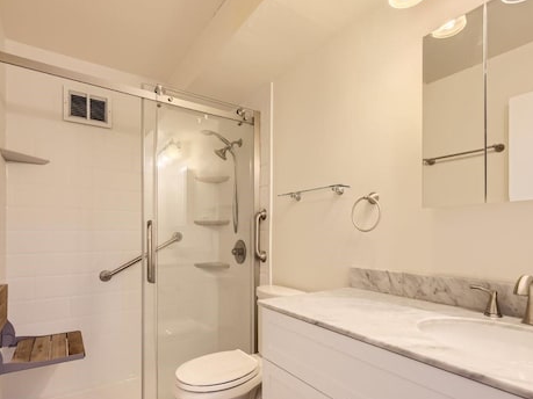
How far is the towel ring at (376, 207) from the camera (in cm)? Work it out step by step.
Endpoints: (368, 193), (368, 232)
Physical size ≈ 18.3 cm
Size in the image = 232 − 193 = 39 px
Focal length ≈ 310 px
Depth = focal length × physical size ÷ size in the image = 310 × 18.3 ÷ 39 = 145.5 cm
